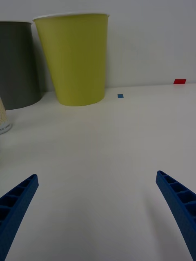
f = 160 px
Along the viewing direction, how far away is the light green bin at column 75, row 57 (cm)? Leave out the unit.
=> 41.0
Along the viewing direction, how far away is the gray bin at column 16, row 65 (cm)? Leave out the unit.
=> 45.1
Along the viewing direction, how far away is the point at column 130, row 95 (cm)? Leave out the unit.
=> 54.4
